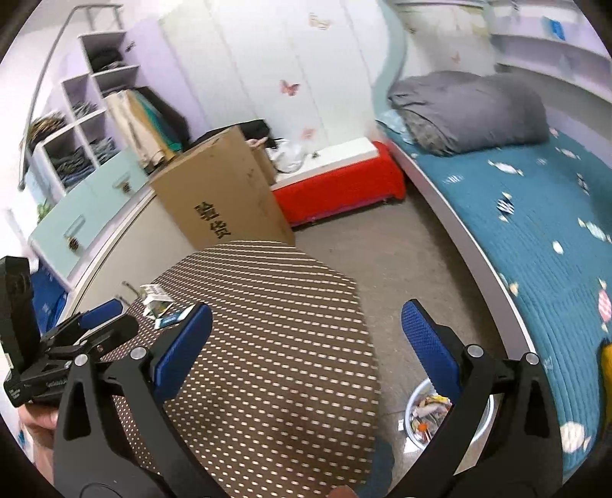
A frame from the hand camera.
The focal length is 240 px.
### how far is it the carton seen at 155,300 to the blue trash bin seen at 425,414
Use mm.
805 millimeters

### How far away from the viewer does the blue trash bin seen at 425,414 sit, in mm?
516 millimeters

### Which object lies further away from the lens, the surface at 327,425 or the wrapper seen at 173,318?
the wrapper seen at 173,318

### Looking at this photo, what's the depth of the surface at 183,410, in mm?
210 millimeters

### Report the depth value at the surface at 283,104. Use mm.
1389 millimeters

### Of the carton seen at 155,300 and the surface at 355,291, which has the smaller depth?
the surface at 355,291

